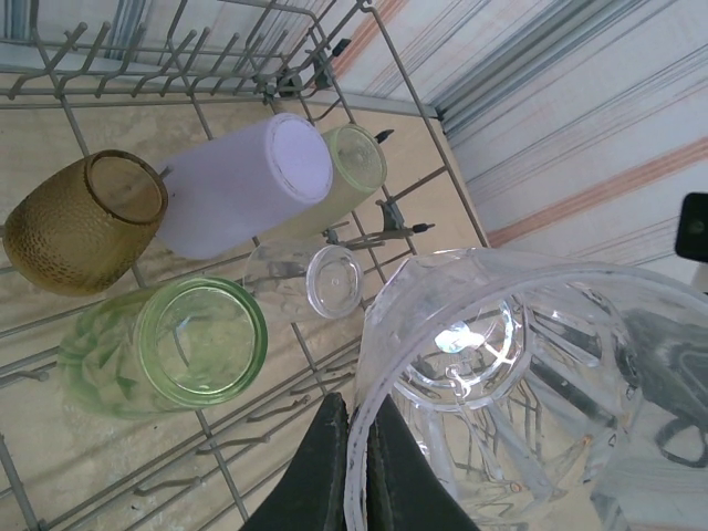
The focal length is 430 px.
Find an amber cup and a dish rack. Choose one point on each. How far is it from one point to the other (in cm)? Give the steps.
Amber cup: pixel (77, 232), depth ~ 23.6 cm
Dish rack: pixel (251, 71), depth ~ 48.2 cm
Gap across the image ~ 20.3 cm
Depth gap = 48.2 - 23.6 = 24.6 cm
Distance = sqrt(gap across the image**2 + depth gap**2) = sqrt(20.3**2 + 24.6**2) = 31.9 cm
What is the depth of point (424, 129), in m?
0.713
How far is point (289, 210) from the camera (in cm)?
28.0
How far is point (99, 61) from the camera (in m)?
0.397
